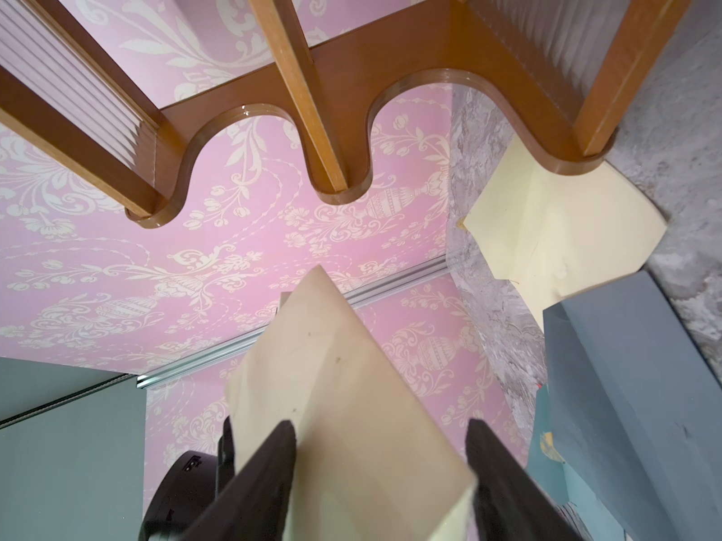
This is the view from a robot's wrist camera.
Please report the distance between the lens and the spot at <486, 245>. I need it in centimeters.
Around 34.3 cm.
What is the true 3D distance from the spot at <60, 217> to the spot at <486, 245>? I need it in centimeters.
Approximately 54.6 cm.
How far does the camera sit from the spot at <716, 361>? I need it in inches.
Close to 6.0 in.
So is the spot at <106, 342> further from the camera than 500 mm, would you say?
Yes
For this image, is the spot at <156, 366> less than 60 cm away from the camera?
No
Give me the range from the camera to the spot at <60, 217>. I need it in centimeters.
I'd say 42.0 cm.
